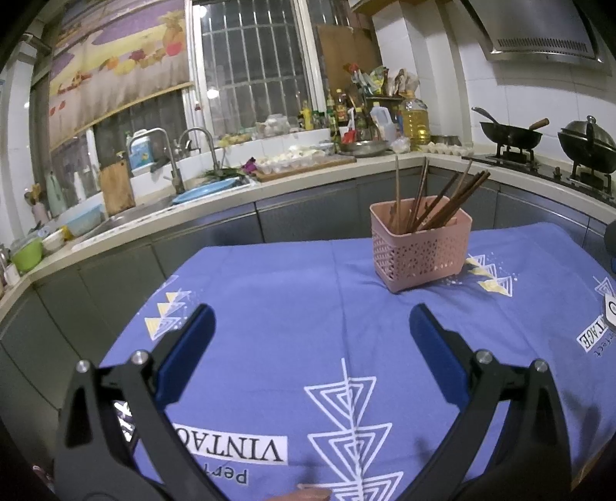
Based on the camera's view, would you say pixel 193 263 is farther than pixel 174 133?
No

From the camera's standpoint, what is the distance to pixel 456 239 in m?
0.337

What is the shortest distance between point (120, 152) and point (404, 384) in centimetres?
152.6

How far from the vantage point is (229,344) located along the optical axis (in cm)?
30.8

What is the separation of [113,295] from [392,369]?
3.030 ft

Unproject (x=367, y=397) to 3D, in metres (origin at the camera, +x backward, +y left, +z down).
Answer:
(-0.217, -0.061, 0.169)

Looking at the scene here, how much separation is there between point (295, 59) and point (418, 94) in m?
0.828

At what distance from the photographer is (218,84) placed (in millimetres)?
1127

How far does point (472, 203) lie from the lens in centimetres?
76.9

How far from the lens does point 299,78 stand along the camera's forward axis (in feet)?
4.226

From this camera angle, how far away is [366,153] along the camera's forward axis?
1004 mm

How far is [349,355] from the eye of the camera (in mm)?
273

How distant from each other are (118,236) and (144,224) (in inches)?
4.44

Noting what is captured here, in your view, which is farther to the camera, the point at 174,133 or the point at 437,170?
the point at 174,133

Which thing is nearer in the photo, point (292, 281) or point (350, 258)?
point (292, 281)

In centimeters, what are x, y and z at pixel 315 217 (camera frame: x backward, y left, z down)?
(-83.5, -1.6, -9.2)

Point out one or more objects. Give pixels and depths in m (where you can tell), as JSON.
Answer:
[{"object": "pink perforated utensil basket", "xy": [422, 254], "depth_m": 0.336}, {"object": "sink", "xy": [127, 216]}, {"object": "lidded pot", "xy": [587, 145]}, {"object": "kitchen counter", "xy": [308, 177], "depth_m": 0.777}, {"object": "wok", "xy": [508, 135]}, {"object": "blue patterned tablecloth", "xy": [293, 293], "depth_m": 0.398}]

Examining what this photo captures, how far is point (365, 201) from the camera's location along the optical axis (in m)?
0.889
